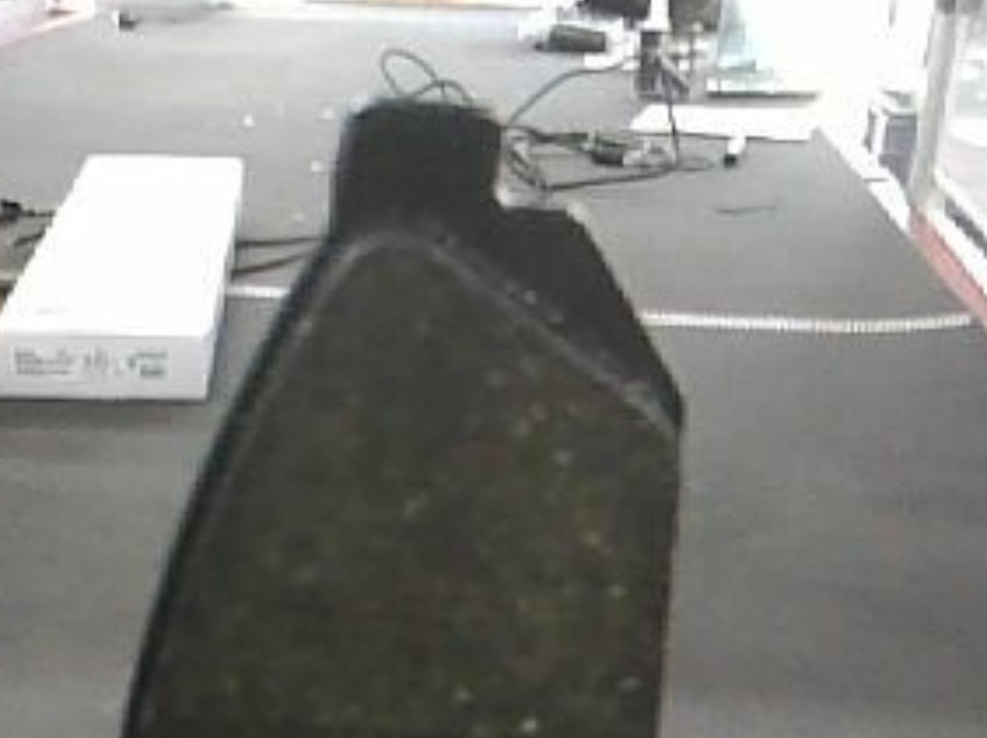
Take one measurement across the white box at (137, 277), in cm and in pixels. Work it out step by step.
True span ≈ 14.2 cm
Opposite edges: (23, 275), (226, 279)
Apparent span = √((226 − 23)² + (279 − 275)²) = 203 px
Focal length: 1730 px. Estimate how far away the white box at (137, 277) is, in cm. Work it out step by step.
Depth = focal length × true span ÷ apparent span = 1730 × 14.2 ÷ 203 = 121.0 cm
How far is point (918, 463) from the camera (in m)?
1.04
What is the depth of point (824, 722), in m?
0.74
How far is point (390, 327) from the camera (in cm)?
10.9
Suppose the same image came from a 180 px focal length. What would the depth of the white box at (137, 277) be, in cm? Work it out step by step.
Depth = focal length × true span ÷ apparent span = 180 × 14.2 ÷ 203 = 12.6 cm
